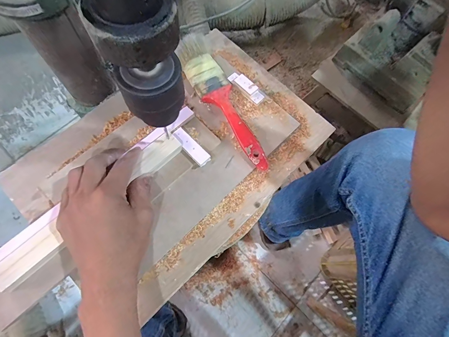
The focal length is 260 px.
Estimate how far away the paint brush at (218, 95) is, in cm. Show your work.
Opposite edges: (186, 34), (263, 170)
Physical size across the view ~ 20.9 cm
Size in pixels = sqrt((263 - 186)**2 + (170 - 34)**2) = 156 px
Distance = focal length * physical size / size in pixels = 260 * 20.9 / 156 = 34.8 cm
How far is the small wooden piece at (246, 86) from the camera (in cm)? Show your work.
Opposite edges: (232, 73), (262, 100)
Physical size across the view ~ 5.8 cm
Size in pixels = sqrt((262 - 232)**2 + (100 - 73)**2) = 40 px
Distance = focal length * physical size / size in pixels = 260 * 5.8 / 40 = 37.7 cm
